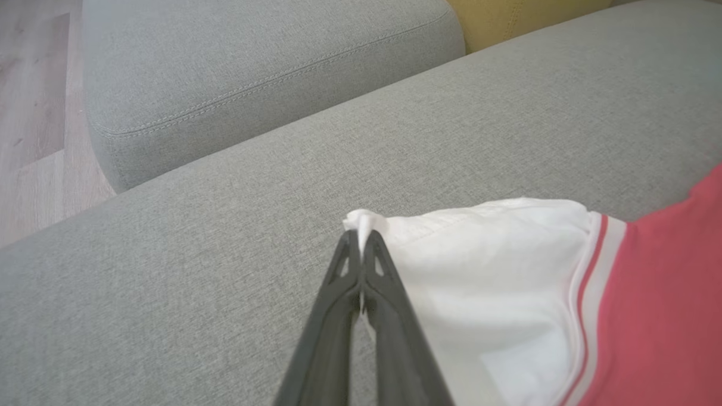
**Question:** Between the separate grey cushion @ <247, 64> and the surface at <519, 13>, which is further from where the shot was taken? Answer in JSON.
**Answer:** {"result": "surface at <519, 13>"}

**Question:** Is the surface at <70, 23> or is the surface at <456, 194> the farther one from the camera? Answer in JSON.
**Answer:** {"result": "surface at <70, 23>"}

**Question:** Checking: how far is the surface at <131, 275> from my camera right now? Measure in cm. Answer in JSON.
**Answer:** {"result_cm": 16.7}

